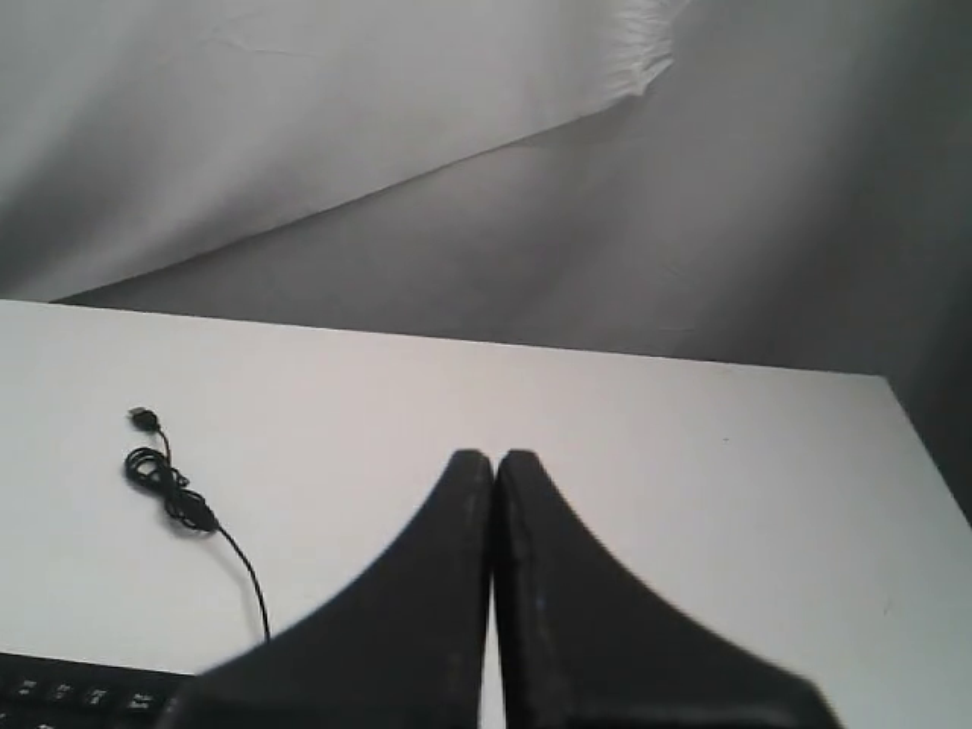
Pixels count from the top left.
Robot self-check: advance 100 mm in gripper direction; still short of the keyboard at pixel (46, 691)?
yes
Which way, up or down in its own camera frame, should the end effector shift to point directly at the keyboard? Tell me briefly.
Down.
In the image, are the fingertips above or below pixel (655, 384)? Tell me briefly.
In the image, the fingertips are below pixel (655, 384).
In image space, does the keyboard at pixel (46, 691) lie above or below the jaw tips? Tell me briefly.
The keyboard at pixel (46, 691) appears below the jaw tips in the image.
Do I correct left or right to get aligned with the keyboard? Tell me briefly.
Left, no doubt.
